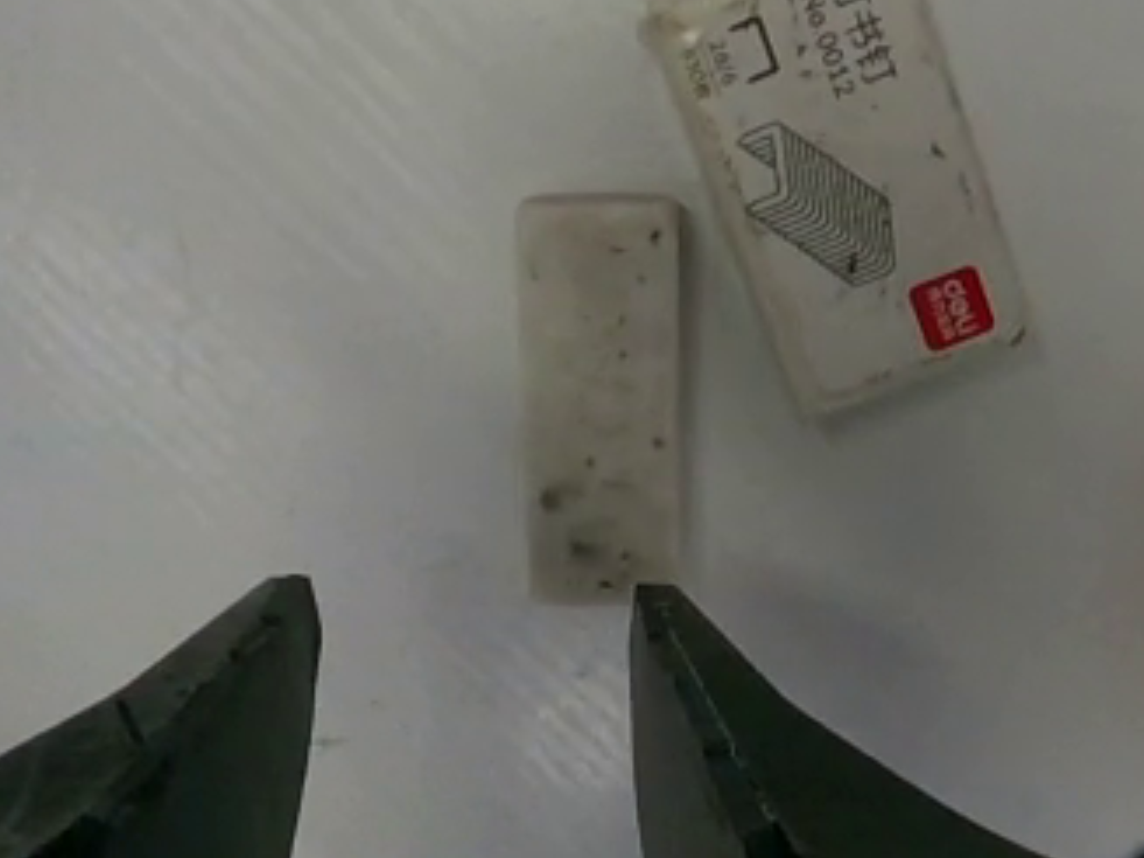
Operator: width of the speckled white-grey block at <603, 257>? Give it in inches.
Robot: 0.8 inches.
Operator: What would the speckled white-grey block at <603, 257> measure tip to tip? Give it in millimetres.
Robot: 53 millimetres.
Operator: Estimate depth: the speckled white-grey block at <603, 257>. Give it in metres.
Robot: 0.171 metres.
